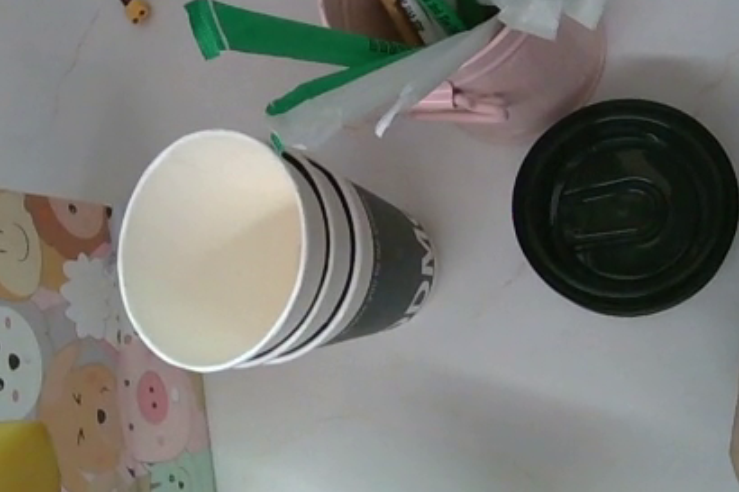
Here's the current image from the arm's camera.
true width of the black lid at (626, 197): 8.8 cm.
